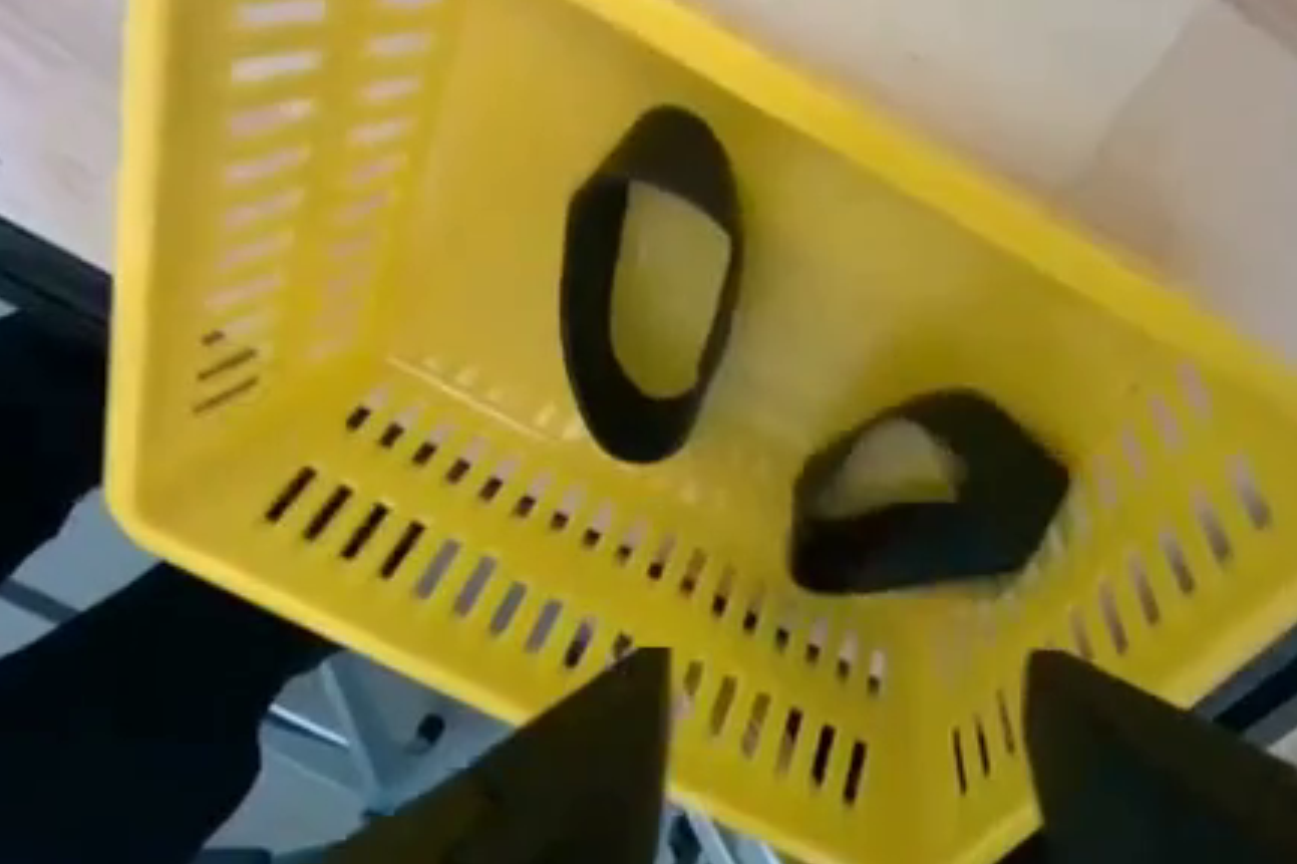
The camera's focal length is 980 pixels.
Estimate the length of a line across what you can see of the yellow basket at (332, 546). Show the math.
Actual span: about 15.1 cm
Edges: (121, 133), (1232, 670)
Span in pixels = sqrt((1232 - 121)^2 + (670 - 133)^2) = 1234 px
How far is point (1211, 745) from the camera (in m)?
0.08
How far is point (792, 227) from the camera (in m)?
0.16
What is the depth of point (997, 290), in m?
0.16
